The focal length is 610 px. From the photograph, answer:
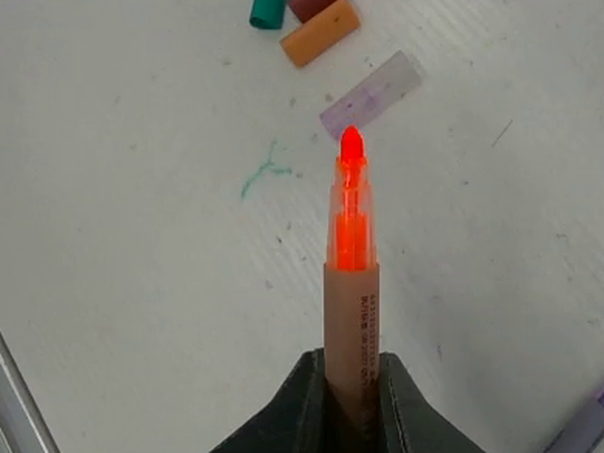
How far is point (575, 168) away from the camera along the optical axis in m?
0.198

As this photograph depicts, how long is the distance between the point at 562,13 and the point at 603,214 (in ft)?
0.236

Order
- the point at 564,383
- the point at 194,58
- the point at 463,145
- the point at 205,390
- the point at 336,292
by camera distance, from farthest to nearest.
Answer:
1. the point at 194,58
2. the point at 205,390
3. the point at 463,145
4. the point at 564,383
5. the point at 336,292

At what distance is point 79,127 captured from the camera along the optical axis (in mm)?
289

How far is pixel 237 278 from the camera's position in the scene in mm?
245

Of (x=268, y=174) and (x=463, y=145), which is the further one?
(x=268, y=174)

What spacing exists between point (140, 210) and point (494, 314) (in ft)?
0.508

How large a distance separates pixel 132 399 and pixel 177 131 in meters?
0.114

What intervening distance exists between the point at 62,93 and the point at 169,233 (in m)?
0.092

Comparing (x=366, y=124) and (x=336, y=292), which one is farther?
(x=366, y=124)

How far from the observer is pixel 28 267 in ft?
0.955

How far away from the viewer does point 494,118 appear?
0.695 ft

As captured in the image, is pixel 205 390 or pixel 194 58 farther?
pixel 194 58

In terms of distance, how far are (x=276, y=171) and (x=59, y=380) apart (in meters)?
0.136

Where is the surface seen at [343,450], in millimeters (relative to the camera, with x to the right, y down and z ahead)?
(8, 44, 118)

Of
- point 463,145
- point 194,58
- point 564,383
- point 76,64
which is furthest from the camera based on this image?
point 76,64

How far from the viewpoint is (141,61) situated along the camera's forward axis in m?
0.280

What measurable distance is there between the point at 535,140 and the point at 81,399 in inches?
8.44

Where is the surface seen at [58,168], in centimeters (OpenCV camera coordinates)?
(-11.1, -2.6, 29.2)

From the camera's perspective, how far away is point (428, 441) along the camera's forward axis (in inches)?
3.34

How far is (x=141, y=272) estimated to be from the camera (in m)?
0.265

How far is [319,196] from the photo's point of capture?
0.235 metres

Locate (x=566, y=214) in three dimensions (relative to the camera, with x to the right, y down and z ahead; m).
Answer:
(0.088, -0.004, 0.197)
